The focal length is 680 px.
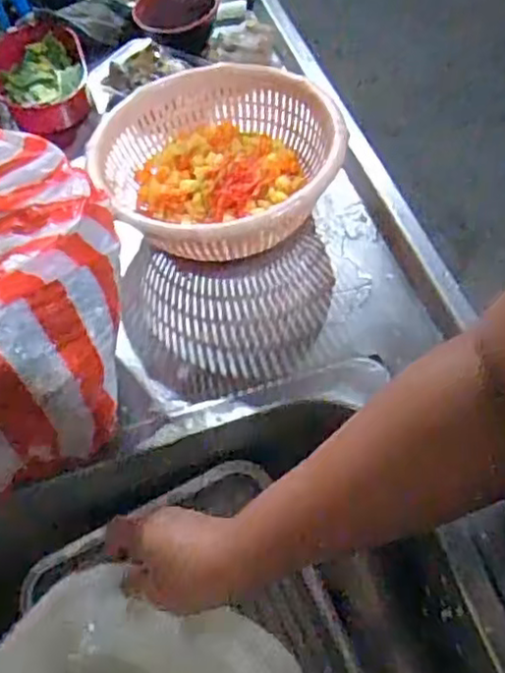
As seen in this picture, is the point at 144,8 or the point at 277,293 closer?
the point at 277,293

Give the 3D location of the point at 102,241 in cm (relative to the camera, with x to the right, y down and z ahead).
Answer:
(-12.4, -7.9, 56.2)

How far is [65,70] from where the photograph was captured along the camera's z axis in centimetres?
94.0

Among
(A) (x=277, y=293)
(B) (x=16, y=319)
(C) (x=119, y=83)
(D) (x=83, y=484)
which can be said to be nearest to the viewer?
(B) (x=16, y=319)

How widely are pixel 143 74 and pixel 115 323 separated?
0.47 meters

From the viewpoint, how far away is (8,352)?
486 millimetres

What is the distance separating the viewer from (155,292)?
28.64 inches

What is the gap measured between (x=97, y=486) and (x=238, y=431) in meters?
0.14

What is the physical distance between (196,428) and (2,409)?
18.5 cm

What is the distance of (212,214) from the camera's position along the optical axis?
29.36 inches

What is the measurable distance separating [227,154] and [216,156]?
13 millimetres

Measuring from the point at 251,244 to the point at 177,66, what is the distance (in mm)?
339

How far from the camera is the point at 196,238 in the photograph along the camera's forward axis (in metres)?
0.64

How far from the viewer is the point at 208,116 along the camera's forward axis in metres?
0.80

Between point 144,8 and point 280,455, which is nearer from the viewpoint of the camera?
point 280,455

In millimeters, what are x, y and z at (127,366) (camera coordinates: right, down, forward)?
(-122, 29, 671)

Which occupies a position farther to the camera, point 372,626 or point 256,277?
point 256,277

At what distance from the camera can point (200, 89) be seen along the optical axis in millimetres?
799

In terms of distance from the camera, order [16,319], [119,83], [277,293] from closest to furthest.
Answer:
[16,319] < [277,293] < [119,83]

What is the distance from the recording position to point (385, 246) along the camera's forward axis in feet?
2.37

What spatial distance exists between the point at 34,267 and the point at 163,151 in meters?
0.35

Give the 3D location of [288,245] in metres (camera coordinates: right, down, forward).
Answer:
(0.039, -0.100, 0.736)

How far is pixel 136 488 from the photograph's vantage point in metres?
0.64
